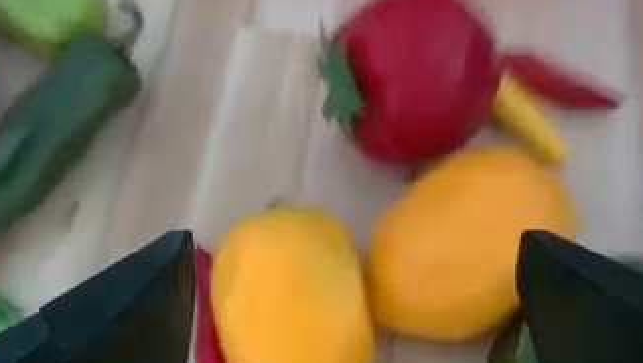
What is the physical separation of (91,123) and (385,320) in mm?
141

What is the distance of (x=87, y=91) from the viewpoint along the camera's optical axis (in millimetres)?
257

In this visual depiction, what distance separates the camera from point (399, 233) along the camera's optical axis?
0.214 metres

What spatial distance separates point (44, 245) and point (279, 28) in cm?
14.4

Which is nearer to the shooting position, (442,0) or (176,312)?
(176,312)

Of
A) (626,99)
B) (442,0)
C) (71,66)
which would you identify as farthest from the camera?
(626,99)

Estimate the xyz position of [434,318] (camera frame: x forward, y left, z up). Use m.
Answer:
(0.212, -0.037, -0.044)

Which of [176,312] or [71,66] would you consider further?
[71,66]

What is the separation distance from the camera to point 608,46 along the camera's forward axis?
0.293 meters

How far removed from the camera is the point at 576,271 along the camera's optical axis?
0.090 metres

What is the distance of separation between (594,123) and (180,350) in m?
0.234

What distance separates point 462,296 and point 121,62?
0.541 feet

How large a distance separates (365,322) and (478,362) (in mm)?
58

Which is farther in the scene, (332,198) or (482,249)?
(332,198)

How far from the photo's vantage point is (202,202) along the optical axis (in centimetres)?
26.8

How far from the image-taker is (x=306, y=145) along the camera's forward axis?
0.278 metres

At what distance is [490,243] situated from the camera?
20.5 centimetres

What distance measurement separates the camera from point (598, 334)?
84 millimetres

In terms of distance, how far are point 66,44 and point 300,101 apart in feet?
0.346

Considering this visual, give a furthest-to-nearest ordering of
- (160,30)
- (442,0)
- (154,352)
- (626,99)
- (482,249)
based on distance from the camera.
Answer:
(160,30), (626,99), (442,0), (482,249), (154,352)

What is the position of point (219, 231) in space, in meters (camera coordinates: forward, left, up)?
(0.263, 0.042, -0.020)

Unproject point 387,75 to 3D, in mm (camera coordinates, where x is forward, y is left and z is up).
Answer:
(224, -23, 37)

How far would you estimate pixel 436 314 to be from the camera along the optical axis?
210 millimetres
